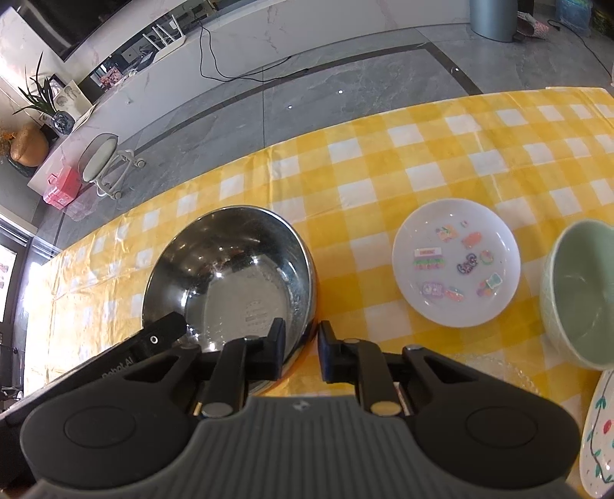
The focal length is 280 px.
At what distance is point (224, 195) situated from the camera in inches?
11.57

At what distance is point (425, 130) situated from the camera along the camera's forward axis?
24.3 centimetres

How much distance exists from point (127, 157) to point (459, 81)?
1427 mm

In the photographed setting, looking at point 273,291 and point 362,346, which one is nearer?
point 362,346

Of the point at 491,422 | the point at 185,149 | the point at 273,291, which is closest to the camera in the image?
the point at 491,422

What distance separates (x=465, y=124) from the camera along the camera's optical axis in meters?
0.231

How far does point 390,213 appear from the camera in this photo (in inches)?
8.79

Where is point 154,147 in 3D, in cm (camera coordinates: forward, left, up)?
(120.1, 71.9, 54.0)

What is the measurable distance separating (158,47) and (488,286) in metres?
1.699

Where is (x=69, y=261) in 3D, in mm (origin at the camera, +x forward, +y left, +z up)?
(386, 411, -6)

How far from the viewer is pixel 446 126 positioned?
23.7 cm

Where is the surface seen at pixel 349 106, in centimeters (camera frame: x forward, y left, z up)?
(86.0, -15.7, 51.0)

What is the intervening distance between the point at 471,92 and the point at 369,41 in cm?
57.4

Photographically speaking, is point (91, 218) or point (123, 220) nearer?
point (123, 220)

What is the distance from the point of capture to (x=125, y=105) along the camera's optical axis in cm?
118.7

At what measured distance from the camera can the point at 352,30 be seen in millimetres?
1006

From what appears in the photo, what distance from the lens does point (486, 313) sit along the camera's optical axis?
16.4 centimetres

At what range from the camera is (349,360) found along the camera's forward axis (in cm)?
9.1

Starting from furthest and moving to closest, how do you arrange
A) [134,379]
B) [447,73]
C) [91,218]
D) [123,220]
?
[91,218] → [447,73] → [123,220] → [134,379]

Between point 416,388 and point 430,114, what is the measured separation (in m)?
0.275

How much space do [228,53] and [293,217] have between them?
1.278 metres

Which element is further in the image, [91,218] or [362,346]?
[91,218]

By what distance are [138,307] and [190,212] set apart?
0.122 meters
